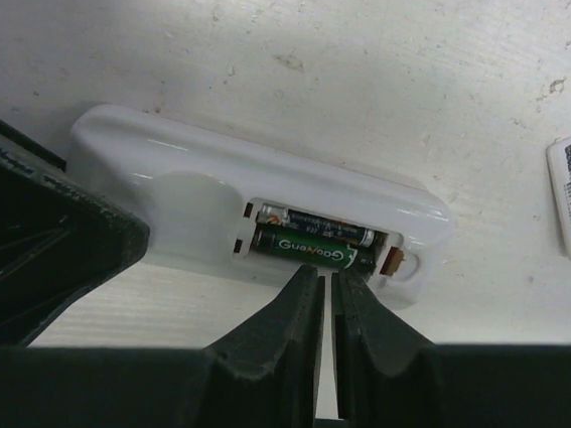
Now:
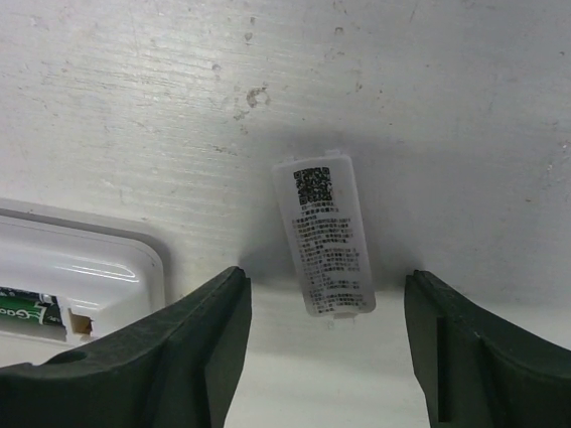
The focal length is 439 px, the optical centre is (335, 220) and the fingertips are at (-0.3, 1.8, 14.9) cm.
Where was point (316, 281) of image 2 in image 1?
out of view
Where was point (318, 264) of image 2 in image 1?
out of view
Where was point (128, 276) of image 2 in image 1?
[445, 217]
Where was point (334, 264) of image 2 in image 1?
out of view
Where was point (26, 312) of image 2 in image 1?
[341, 253]
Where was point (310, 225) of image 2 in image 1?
out of view
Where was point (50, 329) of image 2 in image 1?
[354, 271]
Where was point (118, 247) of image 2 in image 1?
[427, 195]
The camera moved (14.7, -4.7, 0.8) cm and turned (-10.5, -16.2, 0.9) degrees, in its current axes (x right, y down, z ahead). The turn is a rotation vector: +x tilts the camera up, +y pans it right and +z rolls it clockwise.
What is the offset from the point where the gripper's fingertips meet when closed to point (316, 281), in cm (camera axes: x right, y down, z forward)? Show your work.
Same point in image 1: out of view, so can't triangulate
Depth by eye ≈ 14.3 cm
Right of the camera = (x - centre x) × depth / focal length = (316 - 335) × 14.3 / 439 = -0.6 cm
Down from the camera = (y - centre y) × depth / focal length = (281 - 220) × 14.3 / 439 = 2.0 cm
Offset = (right, down, depth) - fingertips = (-0.6, 2.0, 14.3) - (-0.3, 1.8, 14.9) = (-0.3, 0.2, -0.6) cm
Between the fingers? yes
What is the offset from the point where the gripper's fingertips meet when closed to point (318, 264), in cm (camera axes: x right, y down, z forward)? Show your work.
Same point in image 1: out of view, so can't triangulate
Depth by eye ≈ 14.0 cm
Right of the camera = (x - centre x) × depth / focal length = (318 - 335) × 14.0 / 439 = -0.5 cm
Down from the camera = (y - centre y) × depth / focal length = (264 - 220) × 14.0 / 439 = 1.4 cm
Offset = (right, down, depth) - fingertips = (-0.5, 1.4, 14.0) - (-0.3, 1.8, 14.9) = (-0.2, -0.4, -0.9) cm
Between the fingers? yes
